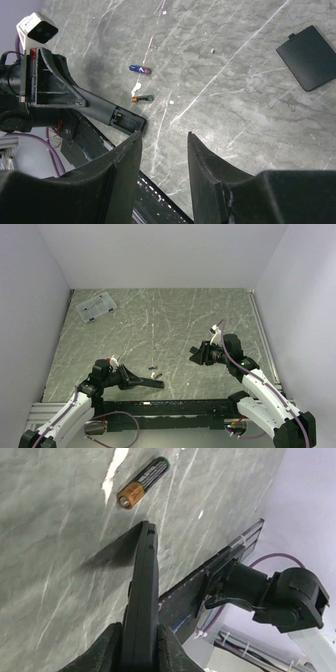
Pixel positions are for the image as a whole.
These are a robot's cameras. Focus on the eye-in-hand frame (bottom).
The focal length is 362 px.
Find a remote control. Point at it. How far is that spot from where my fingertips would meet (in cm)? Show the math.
Where the fingertips would meet: pixel (141, 631), depth ~ 14.9 cm
Remote control: pixel (139, 612), depth ~ 12.8 cm
Forward = object depth - fingertip depth = 12.8 - 14.9 = -2.1 cm
Right of the fingertips ~ 0.0 cm
Down from the fingertips ~ -0.9 cm
Total distance = sqrt(forward**2 + right**2 + down**2) = sqrt((-2.1)**2 + 0.0**2 + (-0.9)**2) = 2.3 cm
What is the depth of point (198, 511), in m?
0.33
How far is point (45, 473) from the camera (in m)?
0.14
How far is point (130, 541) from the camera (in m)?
0.23
